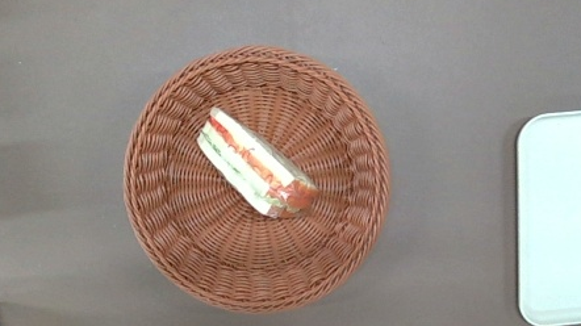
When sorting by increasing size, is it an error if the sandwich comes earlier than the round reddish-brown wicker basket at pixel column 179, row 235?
no

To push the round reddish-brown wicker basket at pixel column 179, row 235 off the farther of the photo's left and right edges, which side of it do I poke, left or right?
left

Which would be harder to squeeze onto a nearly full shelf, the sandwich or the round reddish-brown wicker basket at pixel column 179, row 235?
the round reddish-brown wicker basket

